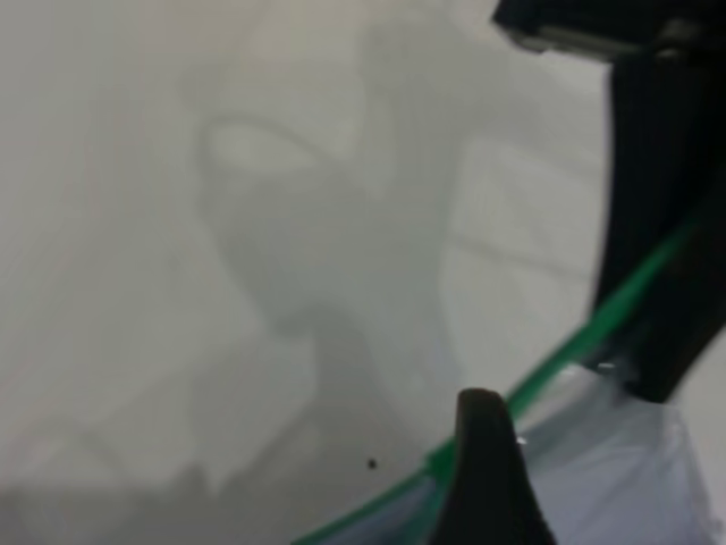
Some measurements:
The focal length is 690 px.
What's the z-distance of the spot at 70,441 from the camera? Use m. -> 0.272 m, roughly.
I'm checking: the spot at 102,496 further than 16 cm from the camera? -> yes
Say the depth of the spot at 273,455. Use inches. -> I'd say 11.8 in.
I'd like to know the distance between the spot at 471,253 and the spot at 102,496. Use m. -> Somewhere around 0.218 m.
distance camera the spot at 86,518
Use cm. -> The spot at 86,518 sits about 26.5 cm away.
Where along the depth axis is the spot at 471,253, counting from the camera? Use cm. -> I'd say 38.2 cm.
